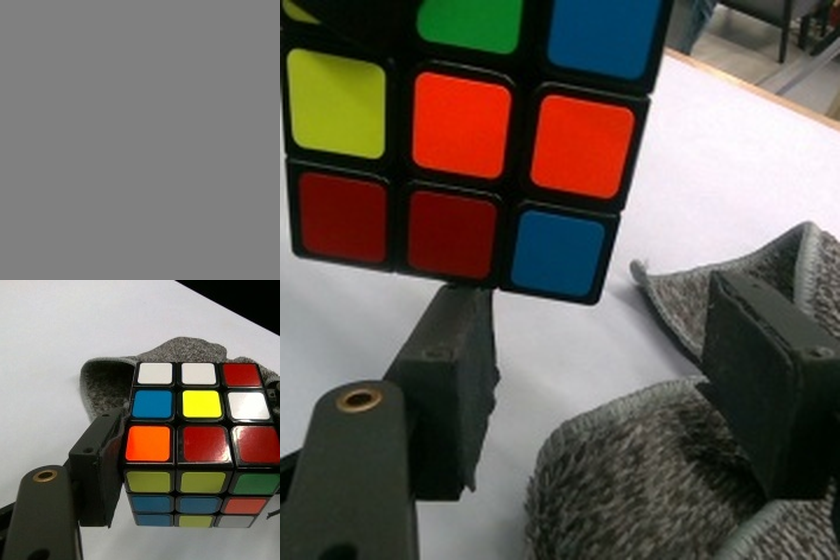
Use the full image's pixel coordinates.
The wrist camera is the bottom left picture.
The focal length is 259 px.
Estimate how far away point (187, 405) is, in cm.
10.0
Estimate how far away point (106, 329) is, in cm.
32.5
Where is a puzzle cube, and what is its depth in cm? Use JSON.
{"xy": [202, 440], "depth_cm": 9.0}
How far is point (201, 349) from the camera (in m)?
0.23
